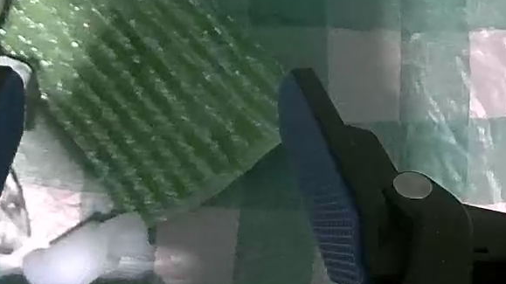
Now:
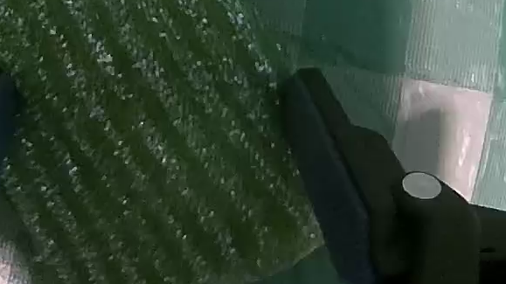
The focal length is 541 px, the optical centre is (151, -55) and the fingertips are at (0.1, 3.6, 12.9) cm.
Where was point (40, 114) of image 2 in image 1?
[89, 76]
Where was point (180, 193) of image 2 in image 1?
[182, 119]
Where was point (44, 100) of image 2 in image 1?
[89, 73]
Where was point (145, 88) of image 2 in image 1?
[151, 54]
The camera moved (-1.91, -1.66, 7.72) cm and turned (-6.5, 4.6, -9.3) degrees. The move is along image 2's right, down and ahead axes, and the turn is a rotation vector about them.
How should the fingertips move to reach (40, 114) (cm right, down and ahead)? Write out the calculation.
In image 1: (89, 76)
Lens distortion: small
With the camera's turn undone = (89, 76) rotated by (6.5, -4.6, 9.3) degrees = (31, -1)
Shift in y = -1 - 114 = -115 px
Pixels from centre = -1 - (-55) = 54 px
Depth = (focal length * move down - pixels from centre * move ahead) / shift = (541 * (-1.66) - 54 * 7.72) / (-115) = (-898.06 - 416.88) / (-115) = -1314.94 / (-115) = 11.4 cm
Right of the camera ≈ -2.5 cm
Down from the camera ≈ 3.8 cm
From the fingertips = (right, down, depth) - fingertips = (-2.5, 3.8, 11.4) - (0.1, 3.6, 12.9) = (-2.6, 0.2, -1.5) cm
Between the fingers? maybe
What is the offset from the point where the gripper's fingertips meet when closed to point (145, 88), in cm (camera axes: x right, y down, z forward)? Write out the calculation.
In image 1: (151, 54)
Lens distortion: small
With the camera's turn undone = (151, 54) rotated by (6.5, -4.6, 9.3) degrees = (95, -13)
Shift in y = -13 - 88 = -101 px
Pixels from centre = -13 - (-55) = 42 px
Depth = (focal length * move down - pixels from centre * move ahead) / shift = (541 * (-1.66) - 42 * 7.72) / (-101) = (-898.06 - 324.24) / (-101) = -1222.3 / (-101) = 12.1 cm
Right of the camera = (x - centre x) * depth / focal length = (145 - 151) * 12.1 / 541 = -0.1 cm
Down from the camera = (y - centre y) * depth / focal length = (88 - (-55)) * 12.1 / 541 = 3.2 cm
From the fingertips = (right, down, depth) - fingertips = (-0.1, 3.2, 12.1) - (0.1, 3.6, 12.9) = (-0.2, -0.4, -0.8) cm
Between the fingers? yes
